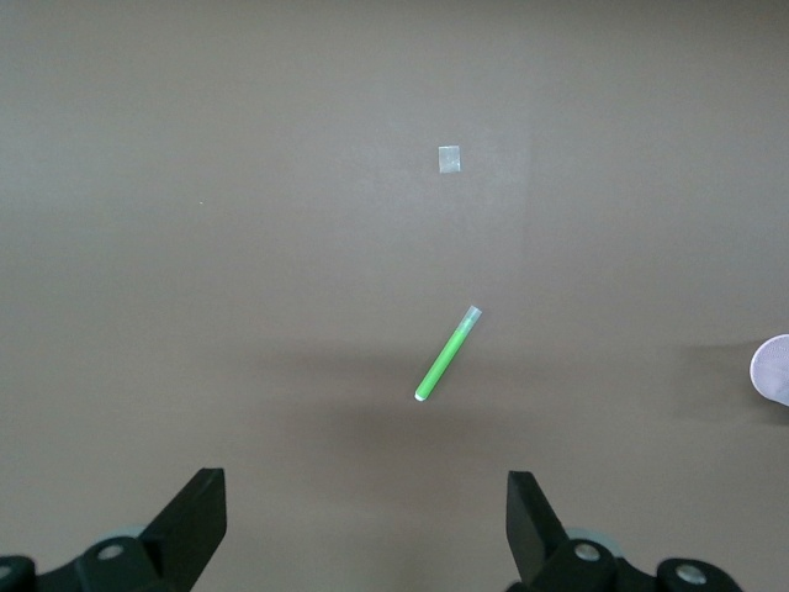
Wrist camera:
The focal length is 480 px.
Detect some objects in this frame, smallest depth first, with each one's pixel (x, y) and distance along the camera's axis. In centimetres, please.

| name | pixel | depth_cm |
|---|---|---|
| clear tape piece | [449, 157] | 55.3 |
| green marker | [424, 389] | 57.3 |

